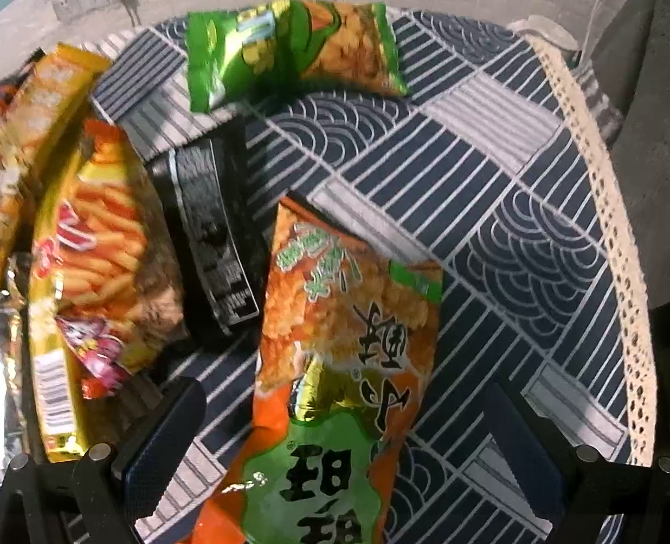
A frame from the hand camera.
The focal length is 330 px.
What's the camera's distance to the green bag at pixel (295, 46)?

about 15.0 cm

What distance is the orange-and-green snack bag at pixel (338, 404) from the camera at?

about 9.5 cm

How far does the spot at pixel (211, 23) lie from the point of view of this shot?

about 14.7 cm

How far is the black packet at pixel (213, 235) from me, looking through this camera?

about 13.6 cm

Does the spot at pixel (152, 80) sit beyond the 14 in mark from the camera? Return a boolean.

false

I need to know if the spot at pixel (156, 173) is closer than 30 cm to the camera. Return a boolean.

true

